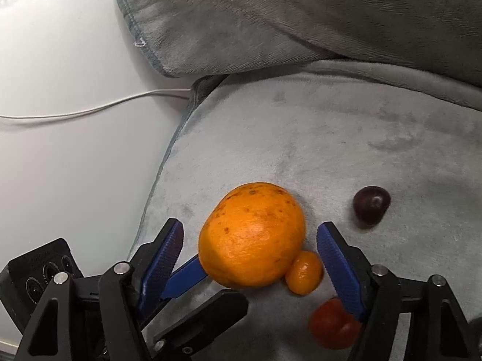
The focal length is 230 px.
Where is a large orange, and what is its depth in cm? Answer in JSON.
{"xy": [250, 238], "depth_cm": 11.1}
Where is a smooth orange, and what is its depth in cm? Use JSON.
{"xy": [304, 276], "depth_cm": 12.3}
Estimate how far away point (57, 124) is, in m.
0.191
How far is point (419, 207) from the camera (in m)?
0.105
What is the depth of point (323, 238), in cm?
10.2
